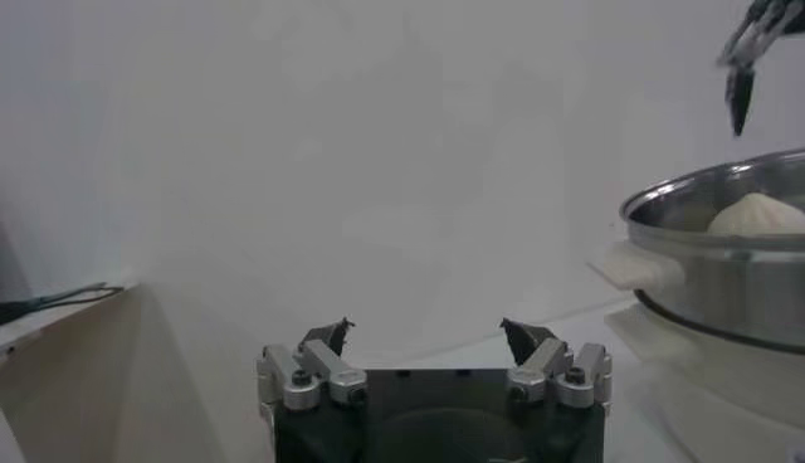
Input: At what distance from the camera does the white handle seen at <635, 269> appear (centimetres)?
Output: 31.0
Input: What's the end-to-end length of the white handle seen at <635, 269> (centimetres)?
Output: 6.2
